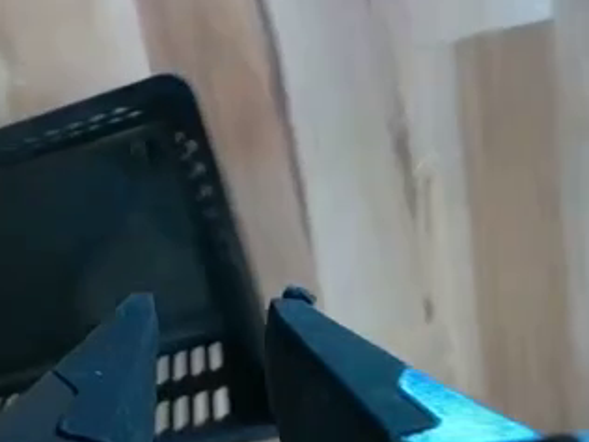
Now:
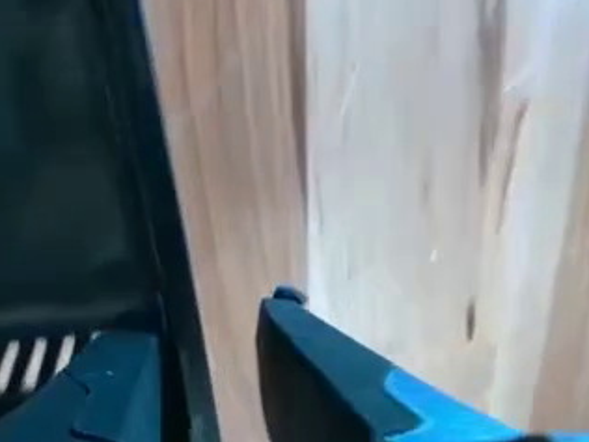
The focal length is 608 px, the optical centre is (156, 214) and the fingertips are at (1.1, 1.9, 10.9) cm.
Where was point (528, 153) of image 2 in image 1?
[438, 204]
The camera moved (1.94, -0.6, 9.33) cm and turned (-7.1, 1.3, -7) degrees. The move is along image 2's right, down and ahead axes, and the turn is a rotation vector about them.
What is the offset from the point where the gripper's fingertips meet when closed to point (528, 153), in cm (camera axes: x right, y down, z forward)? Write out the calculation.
Match in image 1: (438, 204)
Lens distortion: small
Corrected for the turn = (438, 204) rotated by (7.1, -1.3, 7) degrees = (427, 162)
Parallax in x = 427 − 528 = -101 px
Pixels from centre = 427 − 156 = 271 px
Depth = (focal length × move right − pixels from centre × move ahead) ÷ parallax = (608 × 1.94 − 271 × 9.33) ÷ (-101) = (1179.52 − 2528.43) ÷ (-101) = -1348.91 ÷ (-101) = 13.4 cm
Right of the camera = (x − centre x) × depth ÷ focal length = (528 − 156) × 13.4 ÷ 608 = 8.2 cm
Down from the camera = (y − centre y) × depth ÷ focal length = (153 − 214) × 13.4 ÷ 608 = -1.3 cm
From the fingertips = (right, down, depth) − fingertips = (8.2, -1.3, 13.4) − (1.1, 1.9, 10.9) = (7.1, -3.2, 2.5) cm
Would the fingertips close on that exact spot? no
